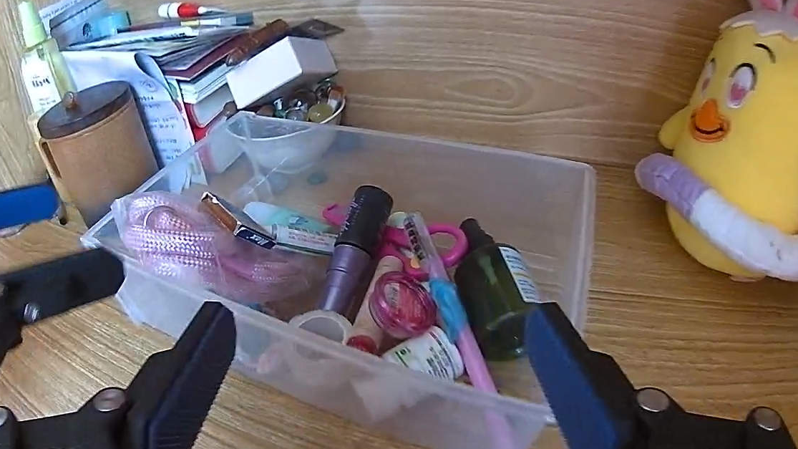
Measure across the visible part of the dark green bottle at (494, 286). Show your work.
Real size ≈ 3.8 cm
Edges: (461, 299), (529, 273)
Apparent size = sqrt((529 - 461)^2 + (299 - 273)^2) = 73 px
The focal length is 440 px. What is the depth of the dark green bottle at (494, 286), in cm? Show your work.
Distance from the camera = focal length * real size / apparent size = 440 * 3.8 / 73 = 22.9 cm
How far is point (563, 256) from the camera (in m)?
0.274
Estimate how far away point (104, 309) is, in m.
0.270
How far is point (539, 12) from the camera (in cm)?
31.6
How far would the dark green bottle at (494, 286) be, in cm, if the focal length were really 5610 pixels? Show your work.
Distance from the camera = focal length * real size / apparent size = 5610 * 3.8 / 73 = 292.0 cm
